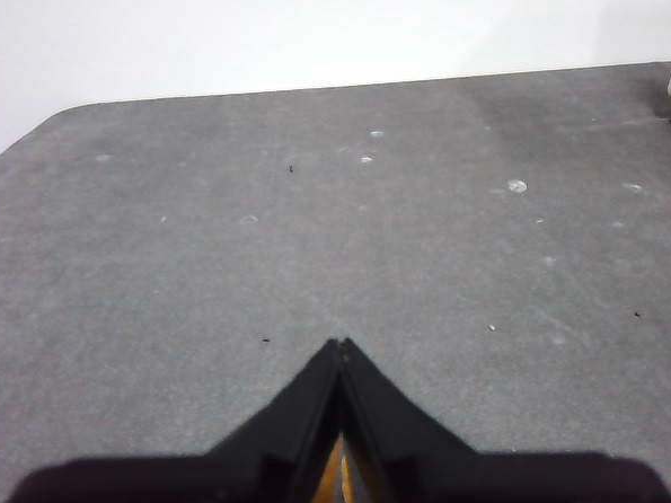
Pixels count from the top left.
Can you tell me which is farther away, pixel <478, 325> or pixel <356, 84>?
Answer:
pixel <356, 84>
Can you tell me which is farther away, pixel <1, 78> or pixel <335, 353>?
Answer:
pixel <1, 78>
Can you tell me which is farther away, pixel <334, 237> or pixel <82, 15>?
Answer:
pixel <82, 15>
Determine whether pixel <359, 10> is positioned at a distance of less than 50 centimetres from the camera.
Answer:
no
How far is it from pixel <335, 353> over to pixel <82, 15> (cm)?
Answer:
73.1 centimetres
